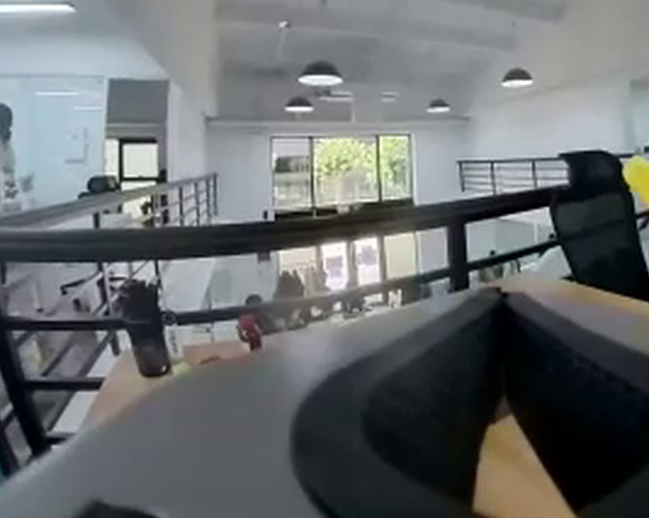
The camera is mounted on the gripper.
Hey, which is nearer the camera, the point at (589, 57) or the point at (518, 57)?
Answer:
the point at (589, 57)
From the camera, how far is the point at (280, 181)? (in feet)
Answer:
22.6 ft
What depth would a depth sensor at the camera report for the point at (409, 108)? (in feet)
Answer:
20.1 ft
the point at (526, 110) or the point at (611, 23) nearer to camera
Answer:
the point at (611, 23)
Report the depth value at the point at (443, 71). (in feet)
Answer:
19.2 ft
